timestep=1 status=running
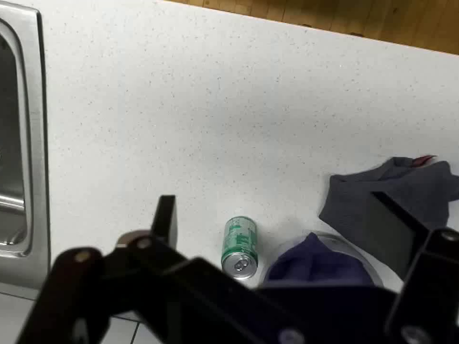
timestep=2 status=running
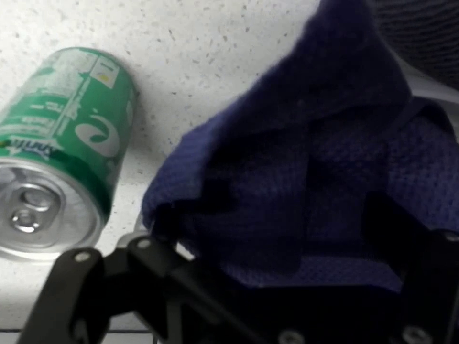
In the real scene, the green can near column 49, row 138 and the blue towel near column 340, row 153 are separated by 12 cm, point to point.
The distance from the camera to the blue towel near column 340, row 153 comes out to 16 cm.
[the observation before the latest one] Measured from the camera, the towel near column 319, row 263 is 58 cm away.
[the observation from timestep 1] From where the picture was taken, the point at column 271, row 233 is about 62 cm away.
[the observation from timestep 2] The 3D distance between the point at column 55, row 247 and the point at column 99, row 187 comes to 3 cm.
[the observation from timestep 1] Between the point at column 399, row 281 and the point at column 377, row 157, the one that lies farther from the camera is the point at column 399, row 281.
